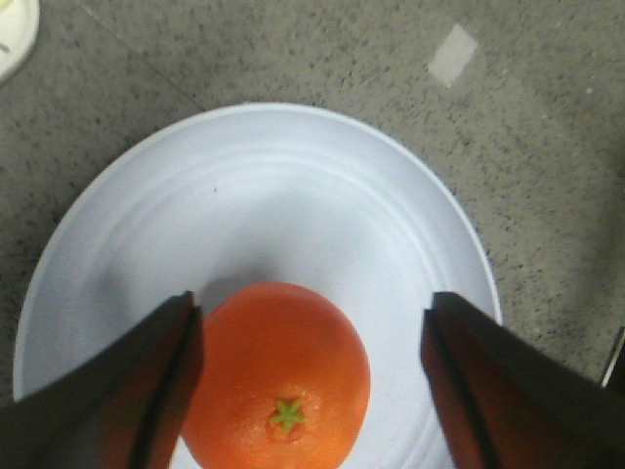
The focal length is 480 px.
* **the spot at (x=313, y=210) depth from viewpoint:** 0.233 meters.
* **farther from camera (the spot at (x=487, y=42) vs the spot at (x=272, y=308)):** The spot at (x=487, y=42).
* **farther from viewpoint the spot at (x=37, y=309) vs the spot at (x=320, y=73):** The spot at (x=320, y=73).
* **camera distance the spot at (x=467, y=48) minus the spot at (x=243, y=84):** 0.051 meters.
* **true distance the spot at (x=320, y=73) to the spot at (x=313, y=210):** 0.073 meters.
* **Euclidean distance the spot at (x=487, y=42) to the spot at (x=37, y=309):** 0.273 meters.
